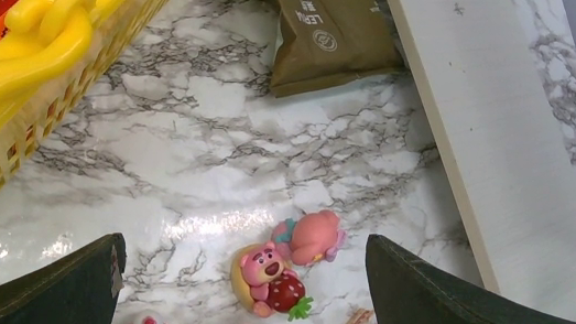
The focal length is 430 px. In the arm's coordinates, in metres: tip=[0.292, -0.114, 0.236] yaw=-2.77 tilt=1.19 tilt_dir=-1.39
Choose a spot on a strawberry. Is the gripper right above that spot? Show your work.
Strawberry: at (286, 293)
Going straight down, the gripper lands at: (136, 282)
Offset right in the image ≈ 0.109 m
Offset up in the image ≈ -0.008 m
Image right, in the arm's axes = (cos(yaw), sin(yaw)) = (cos(-2.77), sin(-2.77)) = (-0.932, -0.363)
Image up, in the arm's axes = (-sin(yaw), cos(yaw)) = (0.363, -0.932)
Move = offset right × image right + offset up × image up = 0.109 × (-0.932, -0.363) + (-0.008) × (0.363, -0.932) = (-0.104, -0.032) m
Goal = tip + move = (0.292, -0.114) + (-0.104, -0.032) = (0.188, -0.146) m
Length of the move = √((-0.104)² + (-0.032)²) = 0.109 m
Lined up (within 0.02 m)? 0.109 ≥ 0.02, so no
